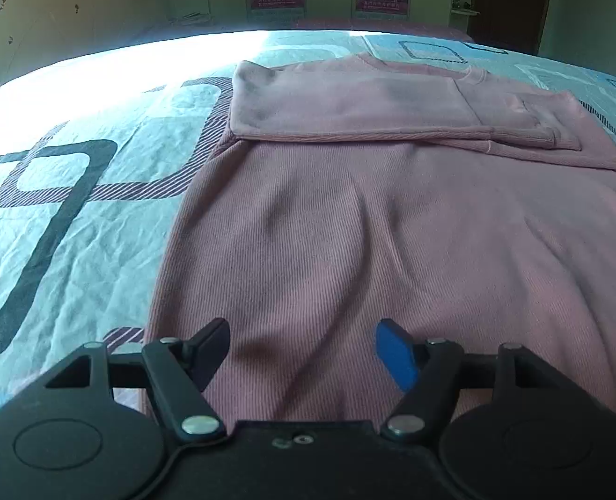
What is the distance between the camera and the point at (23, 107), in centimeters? approximately 40.9 cm
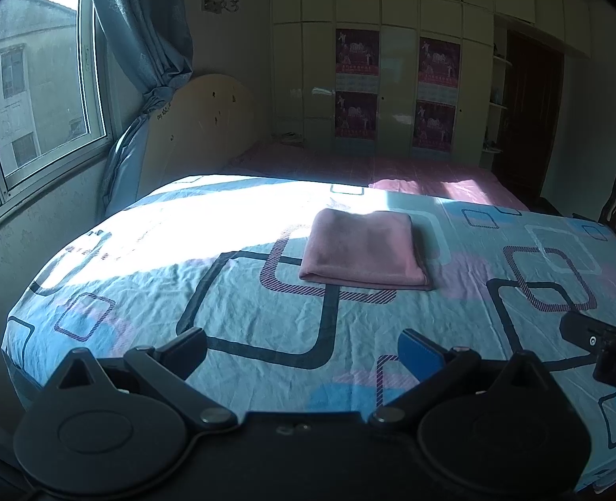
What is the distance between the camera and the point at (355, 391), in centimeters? approximately 29.0 cm
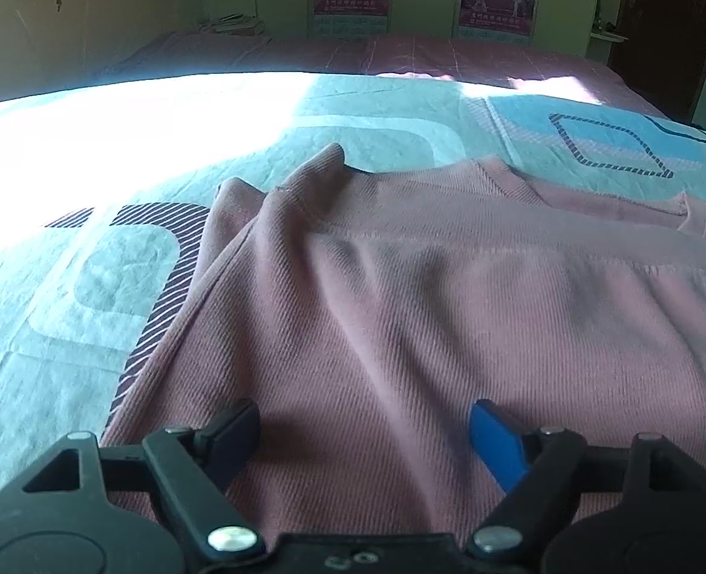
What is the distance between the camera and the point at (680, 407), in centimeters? approximately 13.6 cm
